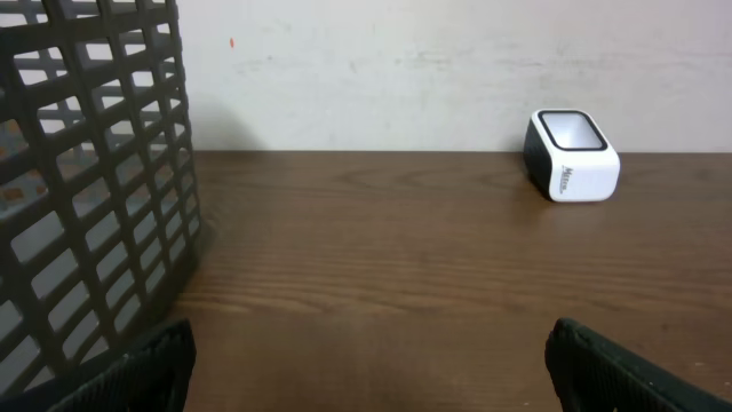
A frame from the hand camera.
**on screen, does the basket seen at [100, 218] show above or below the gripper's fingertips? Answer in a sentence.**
In the picture, the basket seen at [100, 218] is above the gripper's fingertips.

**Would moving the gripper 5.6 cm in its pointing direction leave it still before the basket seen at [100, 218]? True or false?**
true

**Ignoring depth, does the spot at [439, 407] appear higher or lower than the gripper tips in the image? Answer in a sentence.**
In the image, the spot at [439, 407] appears lower than the gripper tips.

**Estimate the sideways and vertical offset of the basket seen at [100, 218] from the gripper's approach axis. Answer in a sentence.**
To center the basket seen at [100, 218] on the tool axis, the gripper moves 15.1 cm left and 2.5 cm down.

